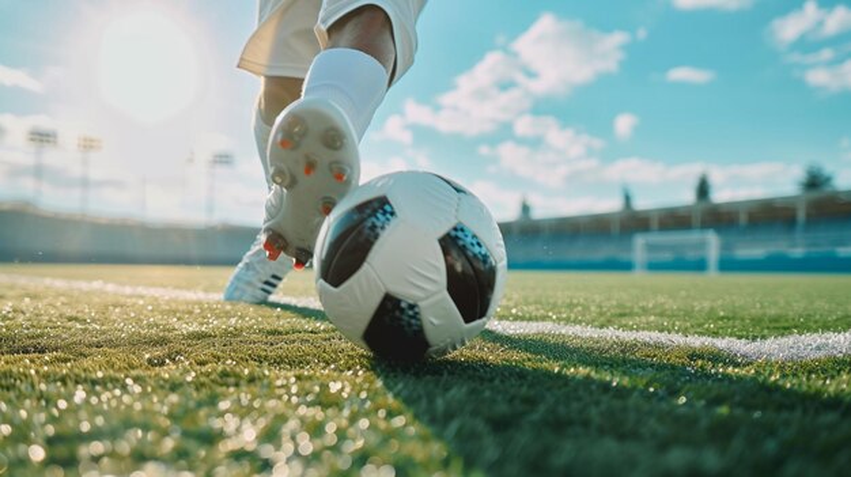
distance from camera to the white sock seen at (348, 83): 122.1 cm
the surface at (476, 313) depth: 106.6 cm
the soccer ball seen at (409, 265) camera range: 103.2 cm
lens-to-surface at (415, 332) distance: 104.2 cm
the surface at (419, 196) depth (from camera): 106.5 cm
